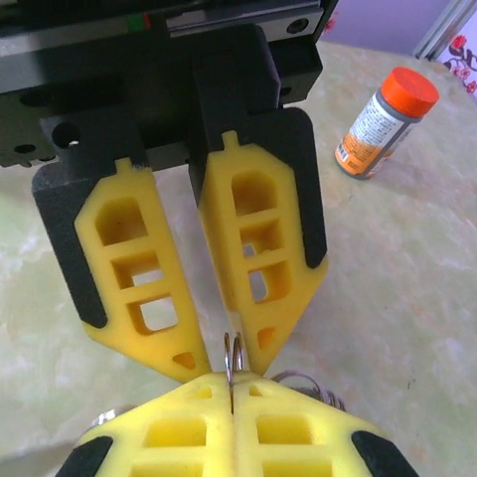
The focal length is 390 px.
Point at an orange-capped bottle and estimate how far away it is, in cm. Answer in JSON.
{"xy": [388, 121], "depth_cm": 37.0}
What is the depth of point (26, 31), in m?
0.082
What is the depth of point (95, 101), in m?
0.093
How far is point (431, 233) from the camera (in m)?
0.420
